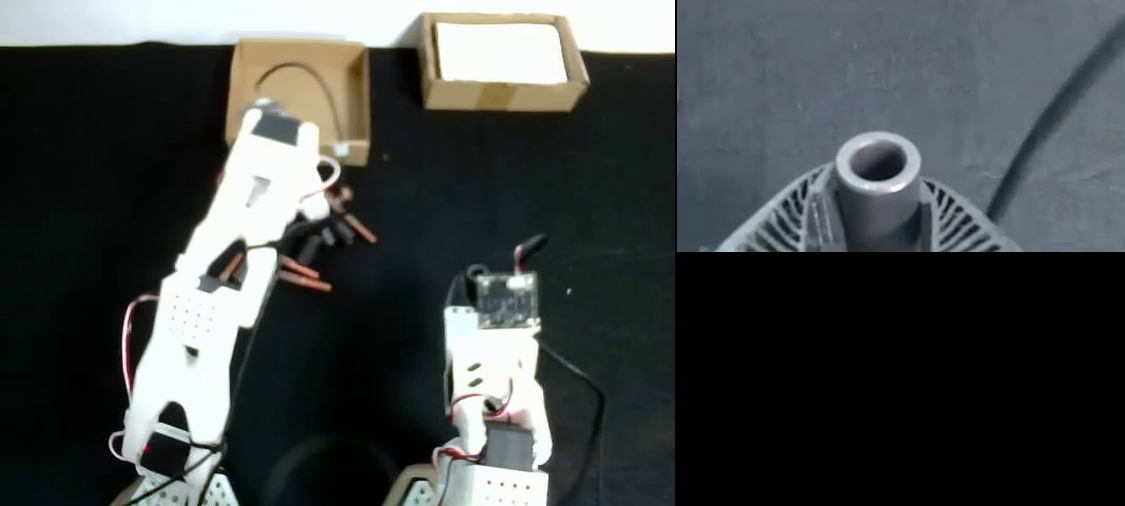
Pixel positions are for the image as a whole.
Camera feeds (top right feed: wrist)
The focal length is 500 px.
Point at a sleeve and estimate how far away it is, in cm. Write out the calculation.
Position in the image: (876, 217)
Edges: (839, 210), (920, 208)
Span in pixels = √((920 − 839)² + (210 − 208)²) = 81 px
True span ≈ 1.9 cm
Distance = focal length × true span / span in pixels = 500 × 1.9 / 81 = 11.7 cm
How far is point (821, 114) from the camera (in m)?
0.233
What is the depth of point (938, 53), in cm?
27.1
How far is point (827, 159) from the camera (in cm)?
22.0
